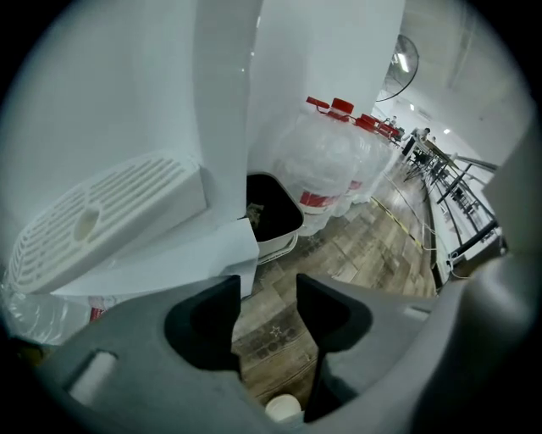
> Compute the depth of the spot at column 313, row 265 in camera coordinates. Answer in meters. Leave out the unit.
0.49
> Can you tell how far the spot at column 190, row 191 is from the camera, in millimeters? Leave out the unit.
62
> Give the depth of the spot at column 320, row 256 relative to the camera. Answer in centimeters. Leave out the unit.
52
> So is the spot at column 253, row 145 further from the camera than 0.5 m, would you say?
Nope.
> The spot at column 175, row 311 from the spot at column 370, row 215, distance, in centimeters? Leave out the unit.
101
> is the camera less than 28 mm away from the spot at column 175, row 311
Nope.
